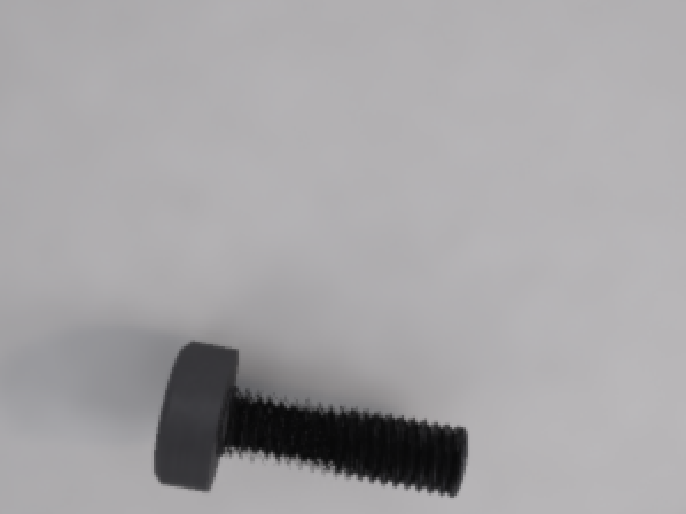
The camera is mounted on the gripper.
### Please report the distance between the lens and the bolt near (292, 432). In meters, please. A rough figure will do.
0.18 meters

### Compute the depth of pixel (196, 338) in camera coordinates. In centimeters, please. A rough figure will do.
19 centimeters

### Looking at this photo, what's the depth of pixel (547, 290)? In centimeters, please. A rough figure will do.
18 centimeters

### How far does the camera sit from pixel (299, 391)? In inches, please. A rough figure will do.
8 inches

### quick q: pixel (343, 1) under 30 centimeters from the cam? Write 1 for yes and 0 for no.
1

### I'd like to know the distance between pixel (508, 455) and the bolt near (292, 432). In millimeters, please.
56 millimeters

